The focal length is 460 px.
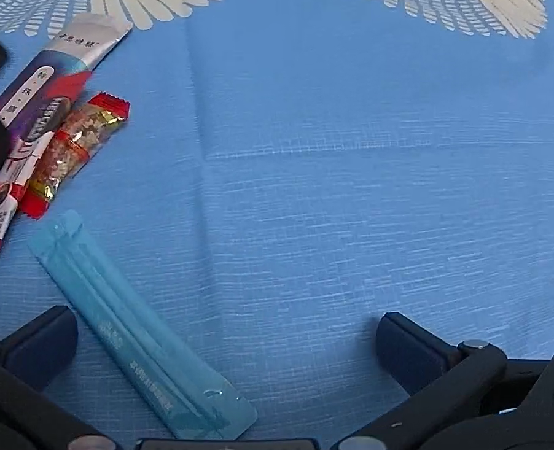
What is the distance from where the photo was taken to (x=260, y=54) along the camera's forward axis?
0.24 metres

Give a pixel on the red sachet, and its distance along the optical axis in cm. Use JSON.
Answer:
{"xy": [11, 194], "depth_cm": 16.0}

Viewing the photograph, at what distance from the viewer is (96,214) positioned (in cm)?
16.9

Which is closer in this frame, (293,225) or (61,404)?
(61,404)

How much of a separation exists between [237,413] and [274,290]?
1.80 inches

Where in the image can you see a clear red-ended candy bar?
(77, 150)

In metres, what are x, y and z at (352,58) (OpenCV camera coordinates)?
(0.045, -0.095, 0.251)

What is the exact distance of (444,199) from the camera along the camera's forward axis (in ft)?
0.63

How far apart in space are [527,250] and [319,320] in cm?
10.2

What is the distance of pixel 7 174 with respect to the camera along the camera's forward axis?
0.546ft

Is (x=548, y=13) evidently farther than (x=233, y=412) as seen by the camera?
Yes

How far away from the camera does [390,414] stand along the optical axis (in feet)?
0.23

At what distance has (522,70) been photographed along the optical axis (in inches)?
10.69

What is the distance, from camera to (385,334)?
0.13 m

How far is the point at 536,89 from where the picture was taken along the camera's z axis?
0.26m

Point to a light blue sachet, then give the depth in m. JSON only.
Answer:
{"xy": [140, 328], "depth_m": 0.144}

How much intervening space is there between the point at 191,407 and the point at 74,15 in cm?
24.8

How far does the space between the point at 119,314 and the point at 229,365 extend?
0.133 ft

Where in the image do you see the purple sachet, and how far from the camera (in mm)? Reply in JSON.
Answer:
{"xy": [38, 102], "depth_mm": 195}

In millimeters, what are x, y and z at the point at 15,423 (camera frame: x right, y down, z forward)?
(-41, 33, 61)

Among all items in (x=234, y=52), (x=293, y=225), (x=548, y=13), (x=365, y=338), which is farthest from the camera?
(x=548, y=13)
